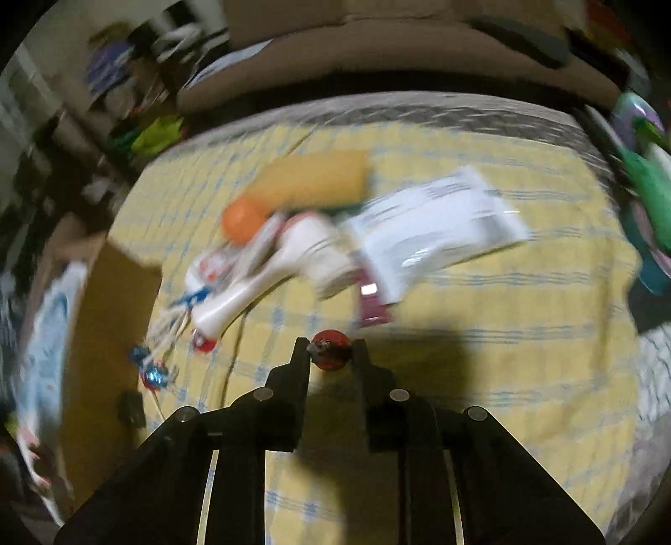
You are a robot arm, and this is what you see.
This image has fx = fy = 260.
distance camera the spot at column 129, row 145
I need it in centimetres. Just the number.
98.2
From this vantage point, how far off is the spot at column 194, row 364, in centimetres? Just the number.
18.4
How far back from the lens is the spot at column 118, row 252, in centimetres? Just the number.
18.1
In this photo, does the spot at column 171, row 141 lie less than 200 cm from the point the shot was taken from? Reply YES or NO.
YES
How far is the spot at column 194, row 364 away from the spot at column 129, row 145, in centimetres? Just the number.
153.3
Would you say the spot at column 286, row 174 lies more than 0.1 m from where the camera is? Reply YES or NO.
YES
